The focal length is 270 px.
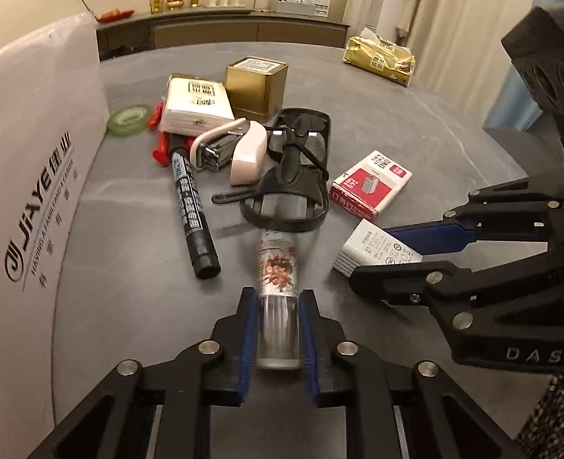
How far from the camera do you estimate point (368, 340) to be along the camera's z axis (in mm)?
121

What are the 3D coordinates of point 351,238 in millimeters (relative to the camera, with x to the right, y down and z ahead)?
(34, 4, 130)

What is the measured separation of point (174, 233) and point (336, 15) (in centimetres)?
198.4

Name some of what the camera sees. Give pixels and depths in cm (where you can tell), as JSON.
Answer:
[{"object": "white cardboard box", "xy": [16, 193]}, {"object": "black safety glasses", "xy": [295, 176]}, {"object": "white charger", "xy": [373, 248], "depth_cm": 12.8}, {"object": "small spray bottle", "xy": [278, 281], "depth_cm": 12.0}, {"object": "grey table", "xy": [430, 128], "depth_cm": 29.7}]

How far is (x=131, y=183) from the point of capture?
164 mm

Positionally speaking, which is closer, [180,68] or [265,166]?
[265,166]

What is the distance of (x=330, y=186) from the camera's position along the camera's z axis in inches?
7.40

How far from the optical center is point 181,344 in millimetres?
109

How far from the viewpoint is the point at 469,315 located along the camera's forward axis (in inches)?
2.60

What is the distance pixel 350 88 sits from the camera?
0.33m

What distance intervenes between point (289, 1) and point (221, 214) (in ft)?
5.76

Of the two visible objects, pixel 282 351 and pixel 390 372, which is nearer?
pixel 390 372

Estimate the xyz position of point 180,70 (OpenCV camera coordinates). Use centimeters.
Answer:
(-14.1, -22.1, 30.8)

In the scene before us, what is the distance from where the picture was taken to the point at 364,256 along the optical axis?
0.12m

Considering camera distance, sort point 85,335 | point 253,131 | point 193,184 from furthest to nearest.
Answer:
1. point 253,131
2. point 193,184
3. point 85,335

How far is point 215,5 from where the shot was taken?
108.2 cm

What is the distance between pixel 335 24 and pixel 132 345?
68.31 inches

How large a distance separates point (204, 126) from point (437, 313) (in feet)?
0.60
